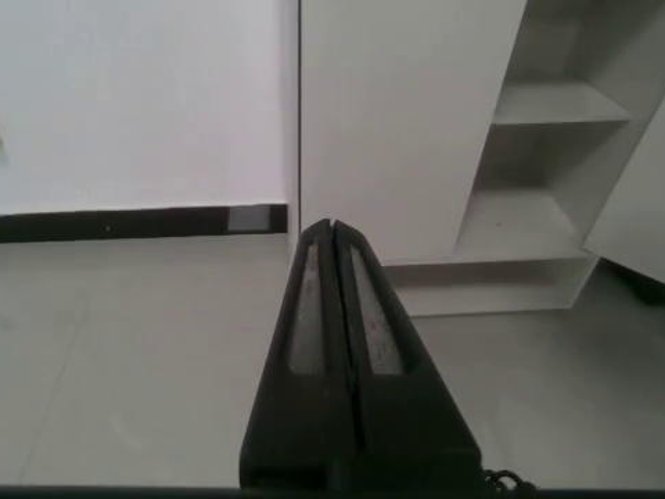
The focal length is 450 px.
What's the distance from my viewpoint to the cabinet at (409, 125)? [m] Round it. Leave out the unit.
0.63
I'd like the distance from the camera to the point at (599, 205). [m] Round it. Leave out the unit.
0.80
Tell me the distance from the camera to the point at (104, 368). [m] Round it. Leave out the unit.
0.77
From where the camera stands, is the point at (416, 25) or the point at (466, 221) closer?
point at (416, 25)
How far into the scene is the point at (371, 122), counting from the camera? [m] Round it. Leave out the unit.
0.62
